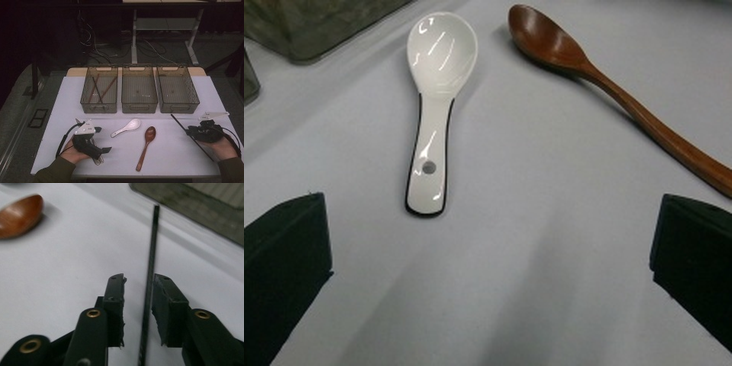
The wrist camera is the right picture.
**Give the depth of the wooden spoon seen at x=626, y=98 relative to the camera. Use a full sentence.**
The wooden spoon seen at x=626, y=98 has a depth from the camera of 8.1 in.

**What distance is the spot at x=439, y=216 from the camera at? Use a full sentence.**
Looking through the camera, the spot at x=439, y=216 is about 5.6 in away.

**Please tell me the depth of the white spoon seen at x=437, y=107 as seen from the camera. Use a full sentence.**
From where the picture was taken, the white spoon seen at x=437, y=107 is about 6.5 in away.

**Tell me the distance from the viewpoint to the spot at x=392, y=231. Use a full sentence.**
The depth of the spot at x=392, y=231 is 5.3 in.

**Which of these two is further from the camera: the spot at x=437, y=228, the spot at x=656, y=119? Use a full sentence.**
Of the spot at x=437, y=228 and the spot at x=656, y=119, the more remote from the camera is the spot at x=656, y=119.

**From the camera, how far is the spot at x=615, y=291? Use a full sentence.**
From where the picture was taken, the spot at x=615, y=291 is about 5.5 in away.

